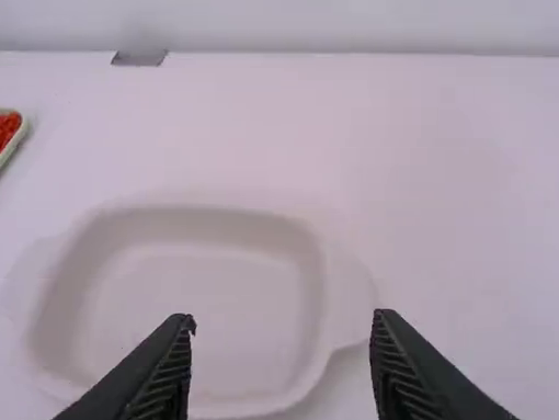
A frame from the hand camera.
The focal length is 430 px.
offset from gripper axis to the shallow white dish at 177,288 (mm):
79 to the left, 138 down
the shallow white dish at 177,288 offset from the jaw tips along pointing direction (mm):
177
